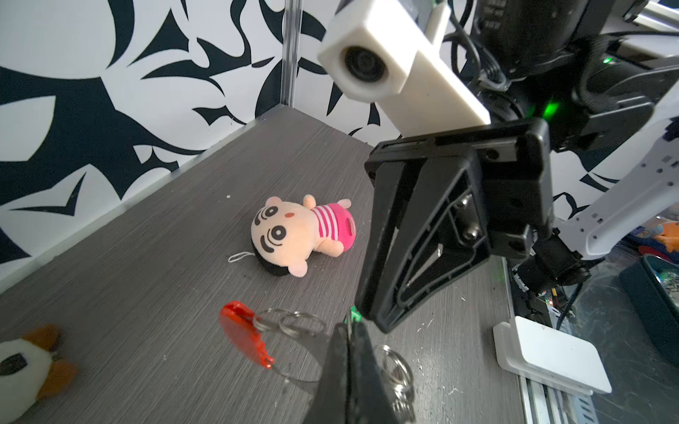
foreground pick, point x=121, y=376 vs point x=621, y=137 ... Point x=621, y=137.
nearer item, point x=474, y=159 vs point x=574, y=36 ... Point x=474, y=159.
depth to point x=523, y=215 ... 12 cm.
